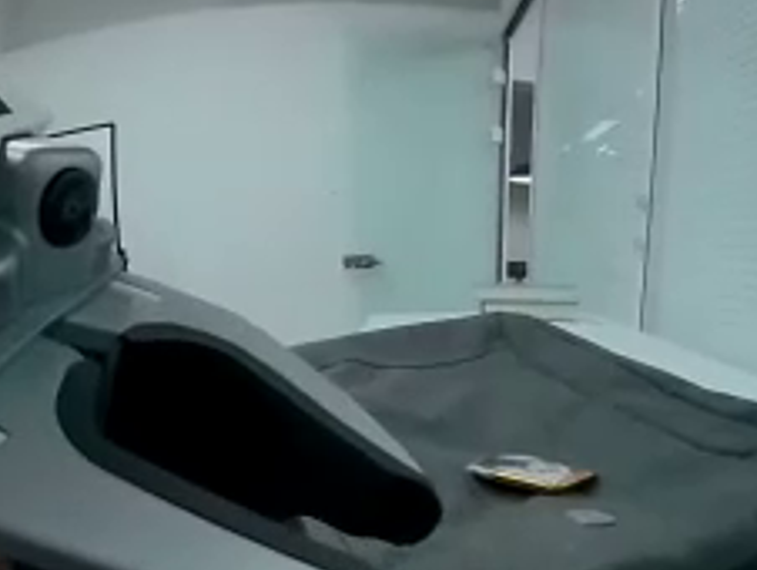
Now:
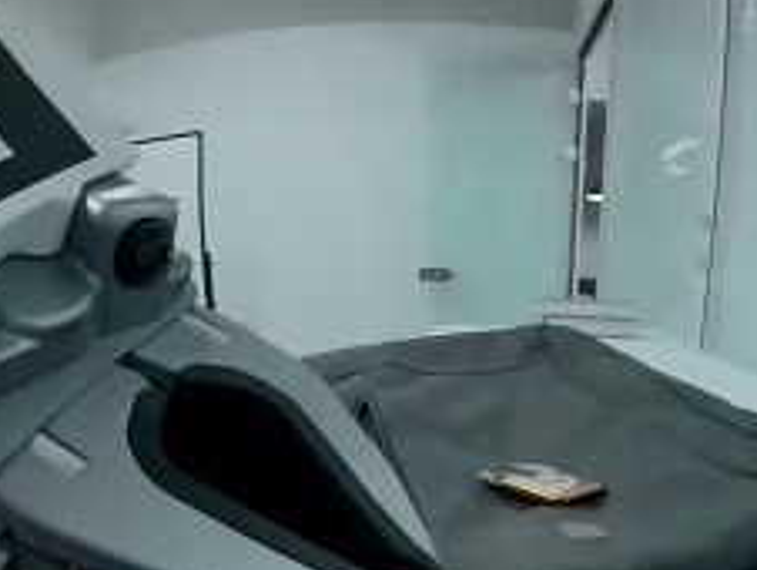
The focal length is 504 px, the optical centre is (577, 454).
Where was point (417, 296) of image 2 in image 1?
[342, 285]
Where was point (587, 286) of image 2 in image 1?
[517, 269]
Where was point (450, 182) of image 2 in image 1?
[373, 167]
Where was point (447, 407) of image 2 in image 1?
[417, 401]
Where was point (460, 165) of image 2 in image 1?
[383, 150]
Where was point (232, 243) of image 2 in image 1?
[148, 239]
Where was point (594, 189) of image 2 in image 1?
[520, 171]
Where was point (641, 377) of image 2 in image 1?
[605, 361]
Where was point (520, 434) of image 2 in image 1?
[498, 424]
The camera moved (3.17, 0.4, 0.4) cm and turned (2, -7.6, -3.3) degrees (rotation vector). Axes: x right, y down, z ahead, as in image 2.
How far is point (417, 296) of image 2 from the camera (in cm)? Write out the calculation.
Same point in image 1: (342, 285)
Lens distortion: too large to triangulate
Estimated depth ≈ 291.1 cm
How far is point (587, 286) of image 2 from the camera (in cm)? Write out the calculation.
Same point in image 1: (517, 269)
Lens distortion: small
Corrected for the turn = (517, 269) rotated by (-2, 7.6, 3.3) degrees = (594, 289)
Disparity in x = 594 - 587 = 7 px, too small to triangulate
Estimated depth ≈ 293.8 cm
